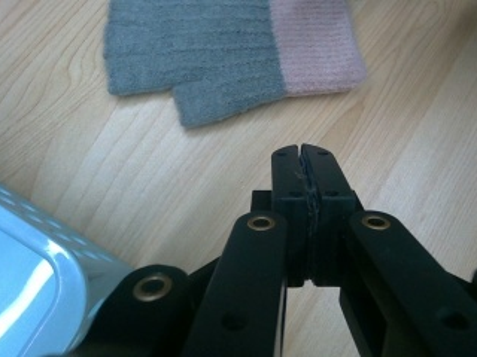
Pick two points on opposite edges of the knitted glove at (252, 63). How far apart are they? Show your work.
Real span: about 15.5 cm
Edge pixels: (106, 63), (361, 63)
Apparent span = 361 - 106 = 255 px
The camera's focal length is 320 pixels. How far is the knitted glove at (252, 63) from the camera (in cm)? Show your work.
Depth = focal length * real span / apparent span = 320 * 15.5 / 255 = 19.5 cm
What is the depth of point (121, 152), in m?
0.184
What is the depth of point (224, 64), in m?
0.196
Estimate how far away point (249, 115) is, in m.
0.198
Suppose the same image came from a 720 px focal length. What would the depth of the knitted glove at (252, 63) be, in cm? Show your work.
Depth = focal length * real span / apparent span = 720 * 15.5 / 255 = 43.8 cm
